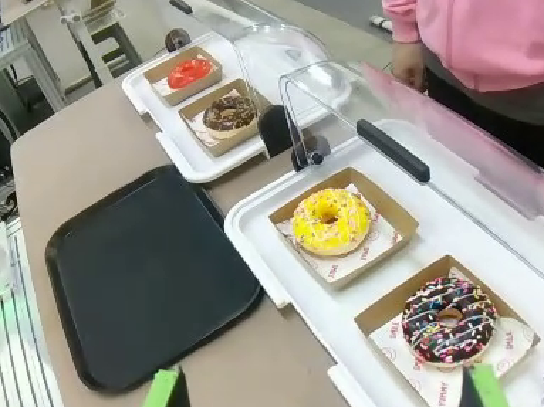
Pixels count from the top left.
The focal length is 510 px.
Which one is farther, camera-wise: the sprinkle donut @ (450, 315) or the yellow donut @ (330, 223)? the yellow donut
Find the true width of the yellow donut @ (330, 223). Use millimeters. A rough figure will do. roughly 94 mm
